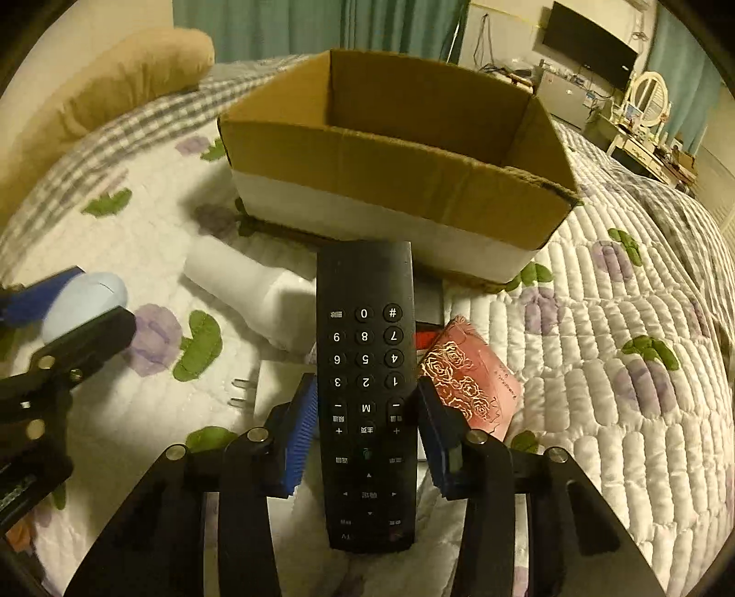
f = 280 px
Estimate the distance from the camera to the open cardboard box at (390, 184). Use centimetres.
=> 13.9 cm.
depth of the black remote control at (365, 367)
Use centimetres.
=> 10.9 cm.
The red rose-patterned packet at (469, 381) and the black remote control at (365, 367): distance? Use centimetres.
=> 6.7 cm.
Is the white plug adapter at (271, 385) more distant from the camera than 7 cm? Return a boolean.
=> True
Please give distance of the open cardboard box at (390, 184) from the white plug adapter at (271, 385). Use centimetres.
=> 12.3 cm.
